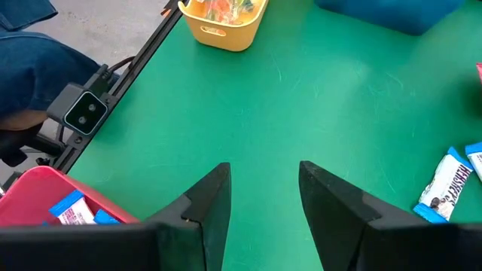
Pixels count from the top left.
- Which half of the picture (left or right) would you mask so that the blue-and-white bar at (444, 184) stays visible?
= left
- To bring the blue-and-white bar at (444, 184) to the middle of the view, should the viewport pan left or right?
= right
